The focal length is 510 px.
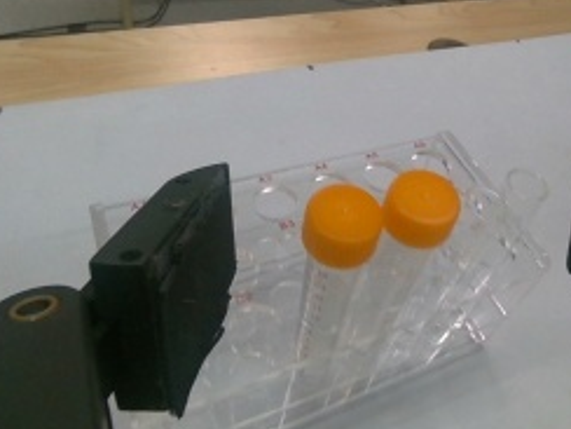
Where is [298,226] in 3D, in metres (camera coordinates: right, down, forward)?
(0.005, 0.004, 0.192)

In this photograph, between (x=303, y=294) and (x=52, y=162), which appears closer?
(x=303, y=294)

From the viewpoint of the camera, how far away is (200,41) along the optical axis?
41.6cm

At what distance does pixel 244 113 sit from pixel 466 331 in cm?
19.3

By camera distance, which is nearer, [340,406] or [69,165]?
[340,406]

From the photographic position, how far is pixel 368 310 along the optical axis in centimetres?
17.3

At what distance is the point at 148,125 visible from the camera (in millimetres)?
322

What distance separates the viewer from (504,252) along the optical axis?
19.0 centimetres

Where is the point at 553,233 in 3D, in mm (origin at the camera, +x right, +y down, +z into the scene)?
(161, 12, 289)

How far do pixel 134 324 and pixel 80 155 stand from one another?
25.5 cm

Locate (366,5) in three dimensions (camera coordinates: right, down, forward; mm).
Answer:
(295, -759, 1795)

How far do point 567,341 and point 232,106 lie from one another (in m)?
0.241

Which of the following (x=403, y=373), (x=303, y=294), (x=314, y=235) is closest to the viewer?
(x=314, y=235)

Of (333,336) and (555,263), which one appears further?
(555,263)

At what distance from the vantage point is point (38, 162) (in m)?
0.297

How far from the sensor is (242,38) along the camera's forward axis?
425mm

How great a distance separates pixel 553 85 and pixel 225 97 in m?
0.261

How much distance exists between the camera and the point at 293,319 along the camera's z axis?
17.0cm

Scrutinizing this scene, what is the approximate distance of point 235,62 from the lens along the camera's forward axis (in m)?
0.403

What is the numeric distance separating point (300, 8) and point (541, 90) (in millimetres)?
1507

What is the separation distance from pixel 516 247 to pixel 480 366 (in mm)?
74

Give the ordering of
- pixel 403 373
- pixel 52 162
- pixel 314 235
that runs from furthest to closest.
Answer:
pixel 52 162 → pixel 403 373 → pixel 314 235

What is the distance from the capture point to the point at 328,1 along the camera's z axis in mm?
1797
